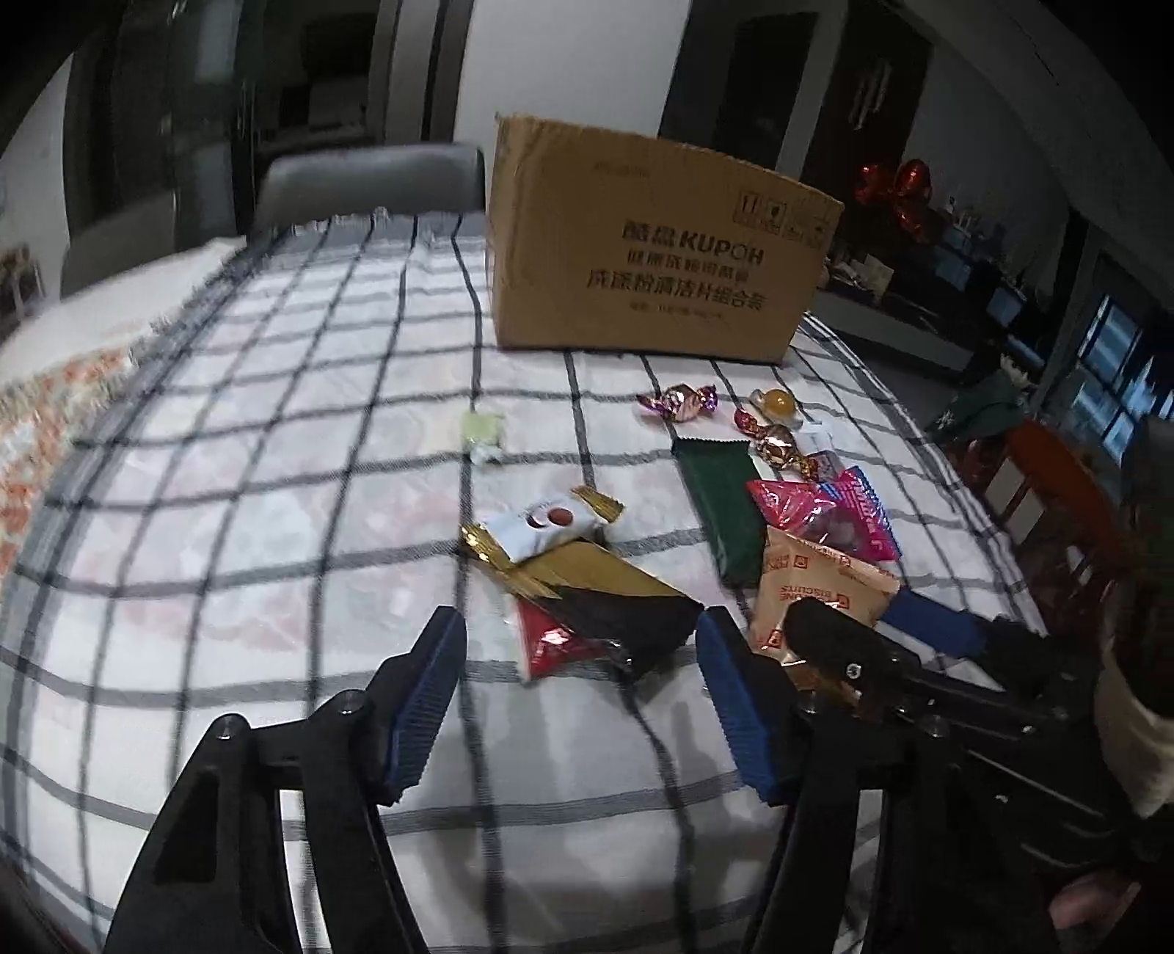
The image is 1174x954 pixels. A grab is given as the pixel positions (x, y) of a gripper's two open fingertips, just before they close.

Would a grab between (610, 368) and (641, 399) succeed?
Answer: No

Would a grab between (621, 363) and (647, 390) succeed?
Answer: No

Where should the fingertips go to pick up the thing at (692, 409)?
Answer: [[653, 388], [708, 427]]

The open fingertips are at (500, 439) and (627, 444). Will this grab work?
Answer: No

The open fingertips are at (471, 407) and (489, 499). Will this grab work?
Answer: No

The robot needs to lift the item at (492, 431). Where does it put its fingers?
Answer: [[440, 443], [518, 443]]

